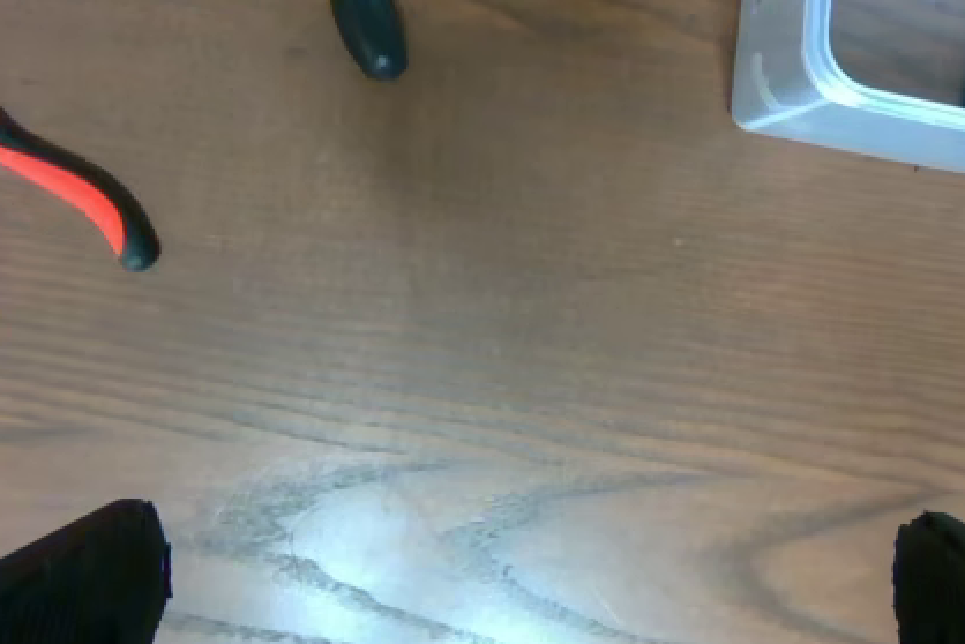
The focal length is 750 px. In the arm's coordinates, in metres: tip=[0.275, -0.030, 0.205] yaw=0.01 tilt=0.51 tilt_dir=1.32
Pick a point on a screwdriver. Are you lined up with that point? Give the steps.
Screwdriver: at (368, 17)
Going straight down, the gripper lands at: (457, 386)
Gap right in the image ≈ -0.038 m
Gap up in the image ≈ 0.146 m
Image right, in the arm's axes = (cos(yaw), sin(yaw)) = (cos(0.01), sin(0.01)) = (1.000, 0.010)
Image up, in the arm's axes = (-sin(yaw), cos(yaw)) = (-0.010, 1.000)
Move = gap right · image right + gap up · image up = -0.038 · (1.000, 0.010) + 0.146 · (-0.010, 1.000) = (-0.039, 0.146) m
Goal = tip + move = (0.275, -0.030) + (-0.039, 0.146) = (0.236, 0.116) m
Distance to move = √((-0.039)² + 0.146²) = 0.151 m
Lined up (within 0.02 m)? 0.151 ≥ 0.02, so no
